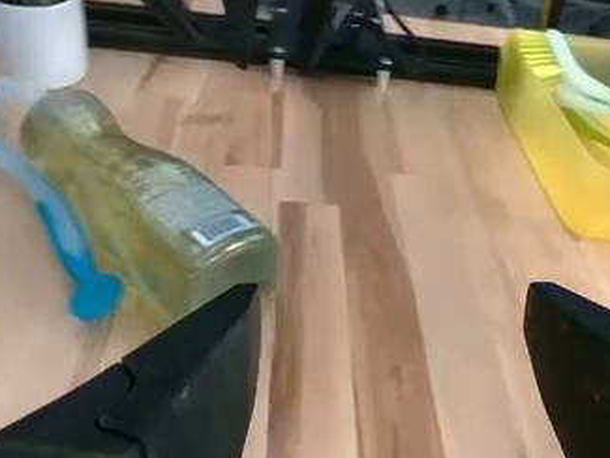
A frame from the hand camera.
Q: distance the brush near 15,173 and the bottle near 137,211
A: 5.3 in
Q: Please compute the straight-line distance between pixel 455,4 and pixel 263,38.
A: 114.3 in
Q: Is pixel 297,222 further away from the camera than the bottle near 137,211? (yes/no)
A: Yes
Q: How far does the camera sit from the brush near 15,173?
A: 16.2 in
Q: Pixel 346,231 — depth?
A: 16.8 in
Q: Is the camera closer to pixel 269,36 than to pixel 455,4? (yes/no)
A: Yes
